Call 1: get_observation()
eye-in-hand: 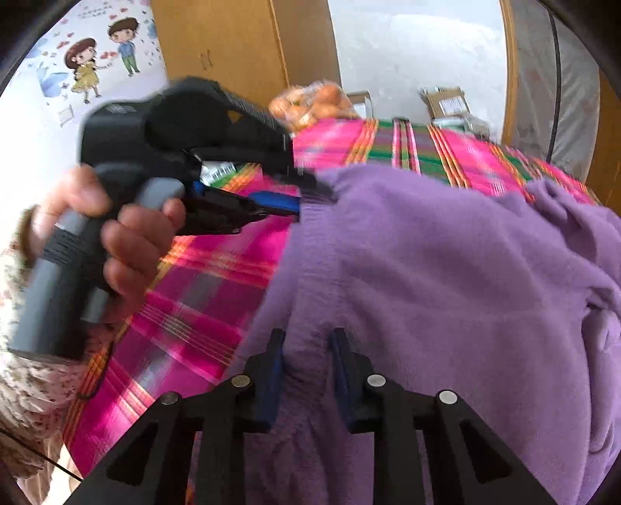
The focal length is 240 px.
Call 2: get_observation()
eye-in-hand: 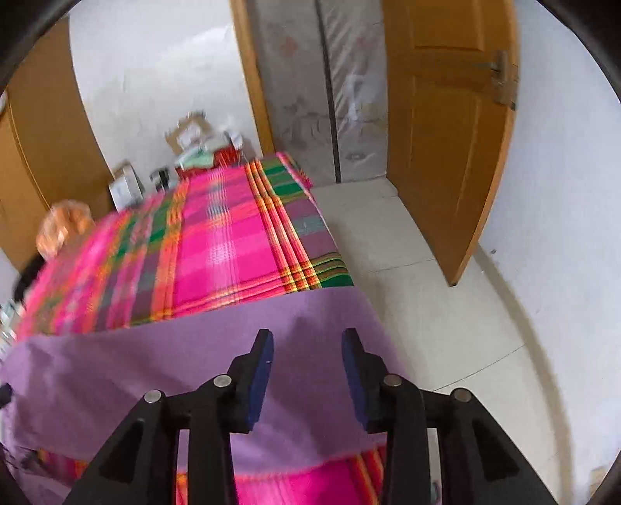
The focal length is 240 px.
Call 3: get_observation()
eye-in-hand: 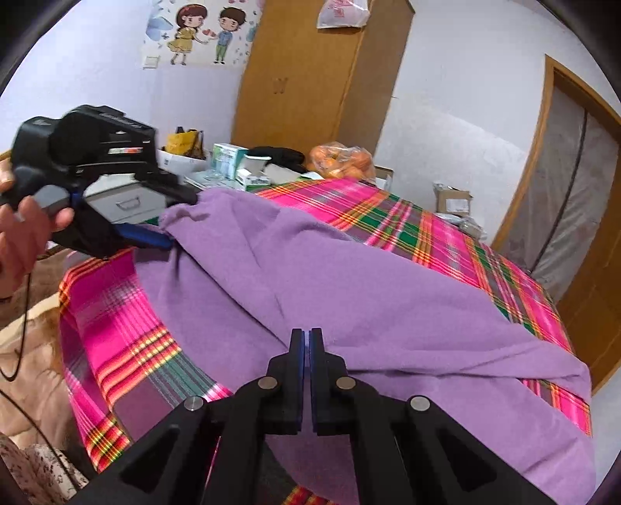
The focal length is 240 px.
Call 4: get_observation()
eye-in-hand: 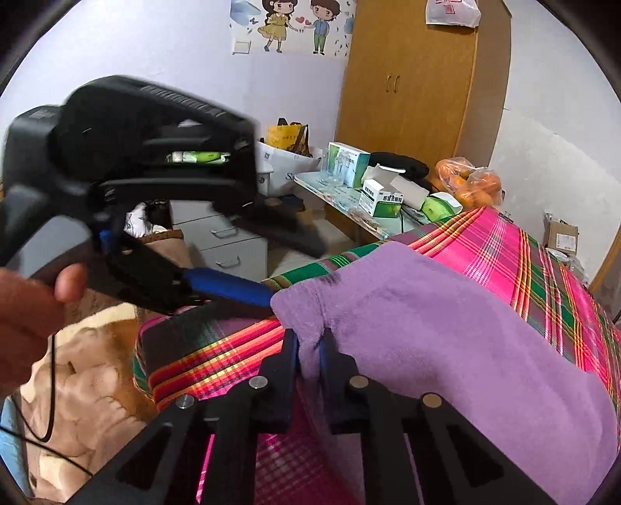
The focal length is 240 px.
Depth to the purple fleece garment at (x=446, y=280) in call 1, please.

Around 14 cm.

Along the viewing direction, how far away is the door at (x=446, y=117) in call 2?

Around 68 cm.

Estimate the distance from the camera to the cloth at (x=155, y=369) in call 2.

Around 16 cm.

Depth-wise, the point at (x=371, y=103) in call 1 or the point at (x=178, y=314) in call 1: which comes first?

The point at (x=178, y=314) in call 1.

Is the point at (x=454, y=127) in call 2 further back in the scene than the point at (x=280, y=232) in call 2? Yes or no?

Yes.

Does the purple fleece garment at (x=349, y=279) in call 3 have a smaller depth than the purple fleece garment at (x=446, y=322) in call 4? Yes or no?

No.

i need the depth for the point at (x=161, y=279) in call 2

Around 24 cm.

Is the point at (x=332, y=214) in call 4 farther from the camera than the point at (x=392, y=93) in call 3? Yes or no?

Yes.

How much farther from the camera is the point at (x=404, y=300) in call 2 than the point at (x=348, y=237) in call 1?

81 cm.

